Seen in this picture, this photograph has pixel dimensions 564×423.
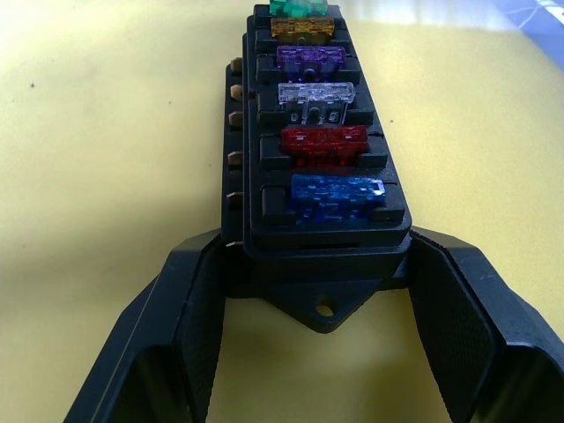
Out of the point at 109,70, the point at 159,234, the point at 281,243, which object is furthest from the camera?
the point at 109,70

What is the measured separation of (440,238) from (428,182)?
42 millimetres

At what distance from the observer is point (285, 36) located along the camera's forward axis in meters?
0.121

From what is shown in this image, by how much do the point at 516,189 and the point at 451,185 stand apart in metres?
0.023

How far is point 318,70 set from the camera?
10.9 centimetres

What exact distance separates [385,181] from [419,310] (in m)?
0.032

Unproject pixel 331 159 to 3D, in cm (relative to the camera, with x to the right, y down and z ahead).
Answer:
(1.3, -1.3, 9.2)

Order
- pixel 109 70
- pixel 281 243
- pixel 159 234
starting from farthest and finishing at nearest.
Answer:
1. pixel 109 70
2. pixel 159 234
3. pixel 281 243

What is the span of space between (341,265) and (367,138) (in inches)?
1.33

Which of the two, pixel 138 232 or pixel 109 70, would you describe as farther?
pixel 109 70

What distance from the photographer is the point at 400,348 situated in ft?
0.292

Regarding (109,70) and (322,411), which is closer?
(322,411)

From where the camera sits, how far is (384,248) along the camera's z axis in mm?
81

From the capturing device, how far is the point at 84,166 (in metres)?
0.120

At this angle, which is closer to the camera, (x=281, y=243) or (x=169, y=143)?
(x=281, y=243)

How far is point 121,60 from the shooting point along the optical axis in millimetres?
157

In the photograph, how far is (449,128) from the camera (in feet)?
0.451

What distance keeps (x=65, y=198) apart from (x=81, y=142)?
26 millimetres

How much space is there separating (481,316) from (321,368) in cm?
4.2

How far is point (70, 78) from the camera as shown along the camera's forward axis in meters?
0.149

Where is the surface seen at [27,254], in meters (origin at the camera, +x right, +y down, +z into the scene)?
(-0.075, 0.013, 0.101)

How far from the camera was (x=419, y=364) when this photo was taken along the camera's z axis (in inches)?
3.41

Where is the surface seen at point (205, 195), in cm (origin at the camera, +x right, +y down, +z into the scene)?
(-2.5, -0.5, 11.3)
